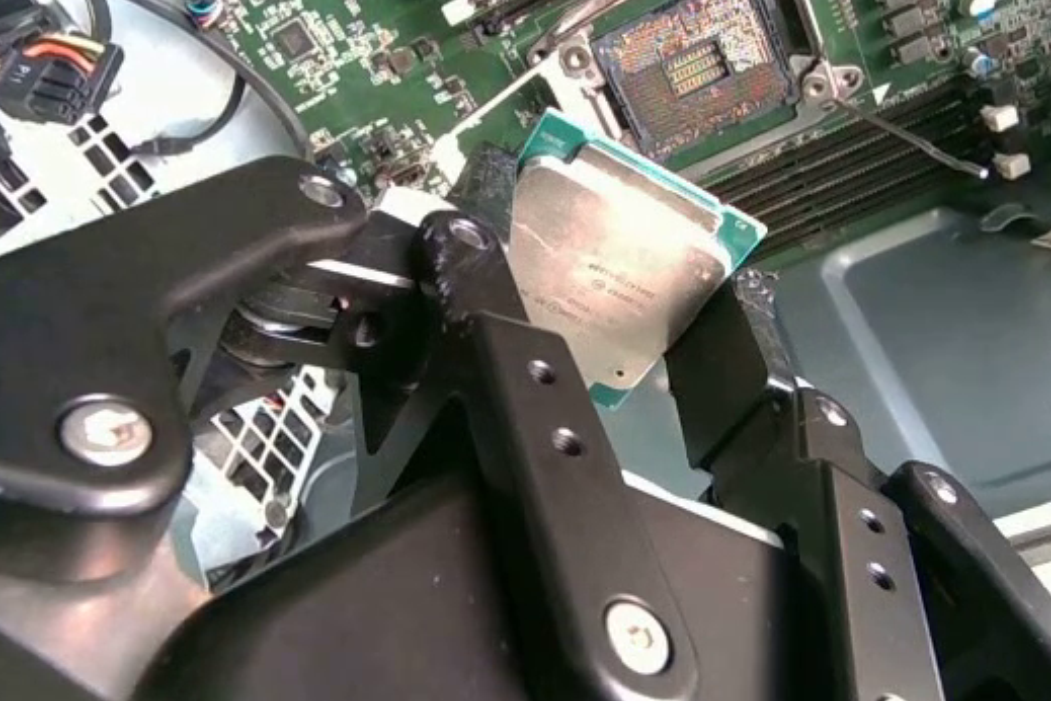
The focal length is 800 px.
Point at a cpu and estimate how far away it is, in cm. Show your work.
Pixel: (624, 274)
Edge pixels: (516, 170), (691, 321)
Apparent size = √((691 − 516)² + (321 − 170)²) = 231 px
Actual size ≈ 4.1 cm
Depth = focal length × actual size ÷ apparent size = 800 × 4.1 ÷ 231 = 14.2 cm
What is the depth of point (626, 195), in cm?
14.1
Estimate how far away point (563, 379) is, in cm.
9.2
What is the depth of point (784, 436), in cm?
11.7
